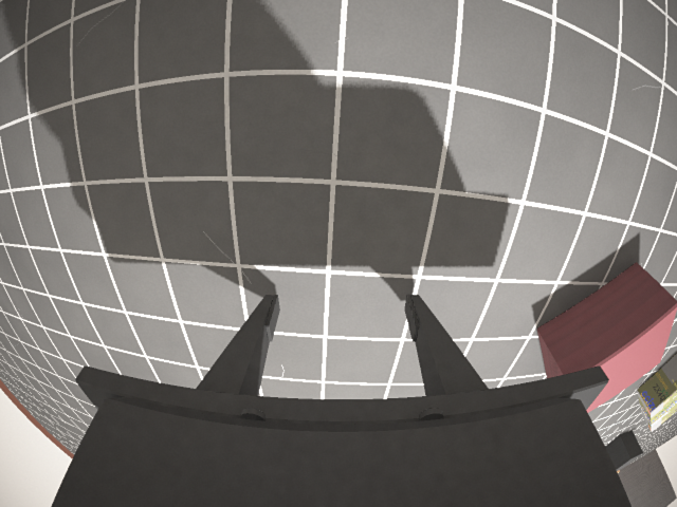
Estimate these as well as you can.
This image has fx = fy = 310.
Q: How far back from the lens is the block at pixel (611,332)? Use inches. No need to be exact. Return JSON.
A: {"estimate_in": 3}
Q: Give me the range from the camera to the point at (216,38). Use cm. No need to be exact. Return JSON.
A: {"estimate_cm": 6}
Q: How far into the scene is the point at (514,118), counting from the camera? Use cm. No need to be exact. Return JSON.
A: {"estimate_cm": 7}
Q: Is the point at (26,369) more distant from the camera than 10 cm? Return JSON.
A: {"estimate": true}
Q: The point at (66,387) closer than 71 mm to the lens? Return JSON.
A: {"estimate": false}
